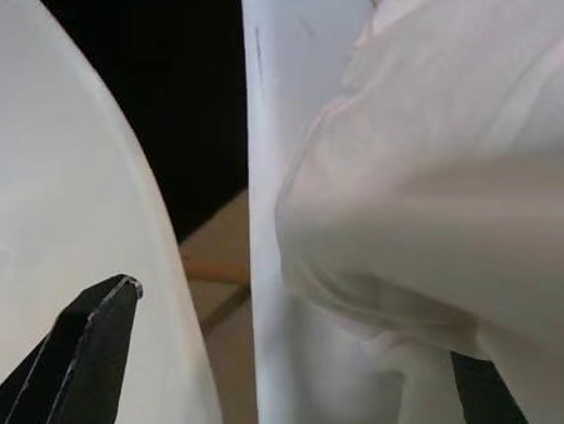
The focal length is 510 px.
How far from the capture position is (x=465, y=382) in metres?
0.088

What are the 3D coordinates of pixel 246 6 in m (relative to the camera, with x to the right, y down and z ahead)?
(-0.018, -0.103, 0.258)

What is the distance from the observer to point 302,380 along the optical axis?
0.705 ft

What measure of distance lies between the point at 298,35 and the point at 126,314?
0.202 metres

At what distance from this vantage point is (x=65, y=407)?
7.2 cm

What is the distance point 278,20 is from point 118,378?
0.214 m

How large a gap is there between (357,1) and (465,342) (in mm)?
219

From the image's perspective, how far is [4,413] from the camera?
7.0cm

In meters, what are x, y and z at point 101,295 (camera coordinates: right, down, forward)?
(-0.034, 0.016, 0.094)

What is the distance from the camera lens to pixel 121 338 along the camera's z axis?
0.096m

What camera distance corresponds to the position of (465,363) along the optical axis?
88 mm

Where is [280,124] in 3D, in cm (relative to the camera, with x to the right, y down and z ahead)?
(-0.1, -4.4, 25.6)

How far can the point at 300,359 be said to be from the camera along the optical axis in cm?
21.7

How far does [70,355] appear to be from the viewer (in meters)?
0.078

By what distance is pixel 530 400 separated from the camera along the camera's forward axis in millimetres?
77
